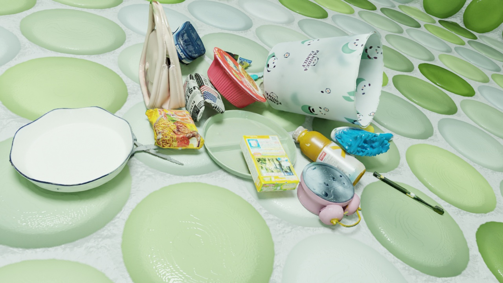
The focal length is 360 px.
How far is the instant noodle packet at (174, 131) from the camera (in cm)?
79.3
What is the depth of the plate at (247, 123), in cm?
84.6
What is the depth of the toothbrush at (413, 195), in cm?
89.3
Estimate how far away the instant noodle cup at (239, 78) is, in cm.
94.3
